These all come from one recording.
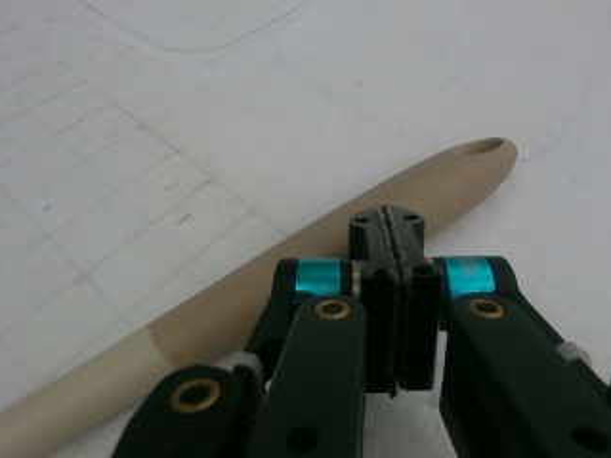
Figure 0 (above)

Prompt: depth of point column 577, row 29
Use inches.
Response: 7.4

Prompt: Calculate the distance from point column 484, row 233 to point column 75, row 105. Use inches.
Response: 6.2

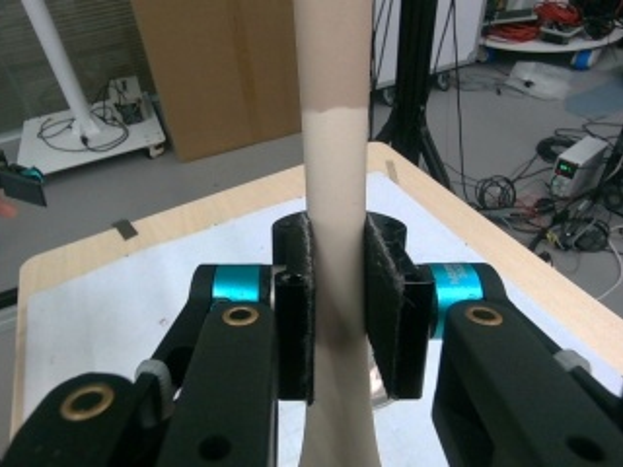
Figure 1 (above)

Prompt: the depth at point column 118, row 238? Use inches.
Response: 23.4

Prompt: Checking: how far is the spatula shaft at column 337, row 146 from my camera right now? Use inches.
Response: 3.4

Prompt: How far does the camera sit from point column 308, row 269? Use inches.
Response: 3.1

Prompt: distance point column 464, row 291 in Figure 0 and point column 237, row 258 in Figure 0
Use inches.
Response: 2.8

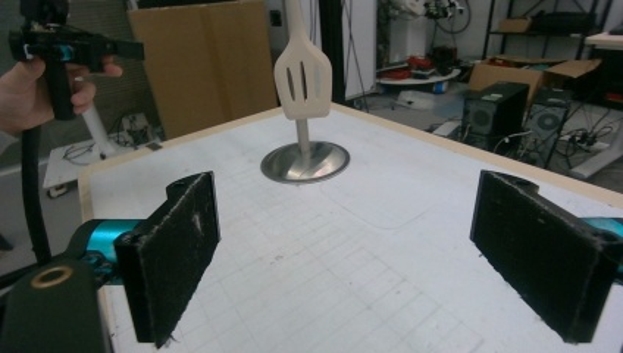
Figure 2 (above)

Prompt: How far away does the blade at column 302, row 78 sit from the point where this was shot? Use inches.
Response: 18.2

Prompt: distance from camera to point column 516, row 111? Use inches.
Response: 66.3

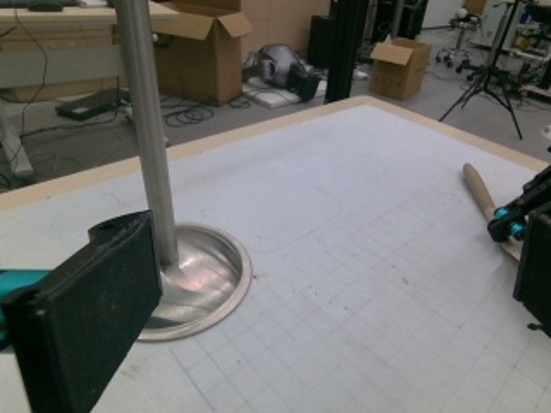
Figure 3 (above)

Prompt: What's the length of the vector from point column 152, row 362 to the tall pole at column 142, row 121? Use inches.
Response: 6.9

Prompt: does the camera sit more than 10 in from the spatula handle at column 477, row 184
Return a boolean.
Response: True

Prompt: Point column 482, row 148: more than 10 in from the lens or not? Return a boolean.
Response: True

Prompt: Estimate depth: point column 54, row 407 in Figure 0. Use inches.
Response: 3.9

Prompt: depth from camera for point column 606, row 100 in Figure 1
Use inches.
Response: 87.3

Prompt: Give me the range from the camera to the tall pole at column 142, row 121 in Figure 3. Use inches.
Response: 10.5

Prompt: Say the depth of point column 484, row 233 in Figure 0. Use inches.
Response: 4.9

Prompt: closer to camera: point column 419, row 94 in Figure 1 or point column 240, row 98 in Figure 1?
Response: point column 419, row 94 in Figure 1

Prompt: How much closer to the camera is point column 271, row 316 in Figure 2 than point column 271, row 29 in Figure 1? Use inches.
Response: 57.8

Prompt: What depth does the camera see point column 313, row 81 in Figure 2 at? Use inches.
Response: 18.3

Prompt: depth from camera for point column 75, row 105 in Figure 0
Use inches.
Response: 6.5

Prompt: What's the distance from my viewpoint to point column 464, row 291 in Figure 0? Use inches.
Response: 2.8

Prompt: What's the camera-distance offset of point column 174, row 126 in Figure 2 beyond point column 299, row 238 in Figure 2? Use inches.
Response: 62.4

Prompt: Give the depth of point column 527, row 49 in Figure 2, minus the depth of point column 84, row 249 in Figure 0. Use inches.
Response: 108.5

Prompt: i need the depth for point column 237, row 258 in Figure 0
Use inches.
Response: 4.9

